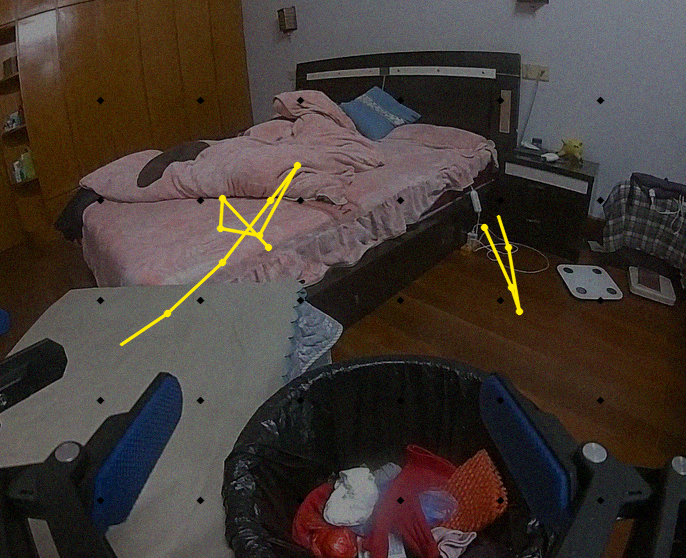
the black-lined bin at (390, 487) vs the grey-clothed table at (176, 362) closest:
black-lined bin
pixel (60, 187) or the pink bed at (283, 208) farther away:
pixel (60, 187)
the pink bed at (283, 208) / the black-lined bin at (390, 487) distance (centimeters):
95
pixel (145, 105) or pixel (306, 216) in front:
pixel (306, 216)
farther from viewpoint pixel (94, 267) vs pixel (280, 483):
pixel (94, 267)
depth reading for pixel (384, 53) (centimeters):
221
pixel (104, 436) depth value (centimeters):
8
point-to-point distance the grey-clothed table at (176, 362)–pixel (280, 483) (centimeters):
24
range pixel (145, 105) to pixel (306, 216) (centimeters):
272
